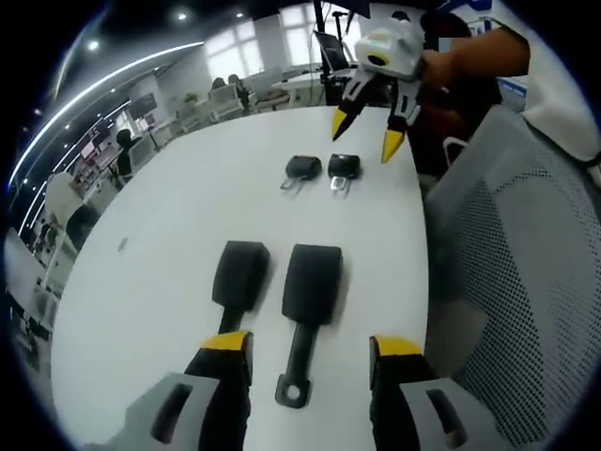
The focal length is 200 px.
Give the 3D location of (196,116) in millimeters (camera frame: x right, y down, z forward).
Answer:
(-1949, -2152, 2558)

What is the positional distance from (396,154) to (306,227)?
0.250 m

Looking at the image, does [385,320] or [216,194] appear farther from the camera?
[216,194]

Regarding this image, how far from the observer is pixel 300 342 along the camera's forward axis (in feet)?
0.543

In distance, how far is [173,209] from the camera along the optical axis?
34.9 centimetres

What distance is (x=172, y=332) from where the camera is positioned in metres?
0.187

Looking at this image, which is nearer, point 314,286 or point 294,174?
point 314,286

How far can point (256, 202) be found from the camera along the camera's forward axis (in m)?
0.304

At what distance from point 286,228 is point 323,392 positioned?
19.7 centimetres

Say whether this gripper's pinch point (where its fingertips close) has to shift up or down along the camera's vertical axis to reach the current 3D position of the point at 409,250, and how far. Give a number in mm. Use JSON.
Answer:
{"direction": "up", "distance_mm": 46}

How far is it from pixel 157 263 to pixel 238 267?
0.190 meters

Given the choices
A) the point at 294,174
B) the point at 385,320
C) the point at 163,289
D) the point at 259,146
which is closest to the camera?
the point at 385,320

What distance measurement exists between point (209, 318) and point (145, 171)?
840 mm

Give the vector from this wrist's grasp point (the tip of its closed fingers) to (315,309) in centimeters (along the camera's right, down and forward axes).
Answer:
(0.2, 0.1, 4.8)

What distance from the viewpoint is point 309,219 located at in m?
0.265

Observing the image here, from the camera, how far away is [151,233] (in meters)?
0.315

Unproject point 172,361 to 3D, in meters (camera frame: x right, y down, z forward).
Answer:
(-0.163, 0.144, 0.163)

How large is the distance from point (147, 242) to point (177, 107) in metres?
4.786

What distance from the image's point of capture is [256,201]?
0.307 meters

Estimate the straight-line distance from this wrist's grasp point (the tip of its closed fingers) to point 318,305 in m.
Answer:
0.050

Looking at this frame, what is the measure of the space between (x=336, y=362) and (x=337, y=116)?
29.5 cm

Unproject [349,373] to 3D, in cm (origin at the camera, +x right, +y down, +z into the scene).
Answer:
(3.6, 11.9, 14.6)

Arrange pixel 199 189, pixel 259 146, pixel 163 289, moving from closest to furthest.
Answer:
pixel 163 289 < pixel 199 189 < pixel 259 146

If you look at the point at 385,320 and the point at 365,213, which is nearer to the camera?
the point at 385,320

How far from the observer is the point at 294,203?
289 mm

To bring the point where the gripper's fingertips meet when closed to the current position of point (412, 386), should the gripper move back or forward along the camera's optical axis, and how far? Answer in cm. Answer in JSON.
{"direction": "back", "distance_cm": 6.2}

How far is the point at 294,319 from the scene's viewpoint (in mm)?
166
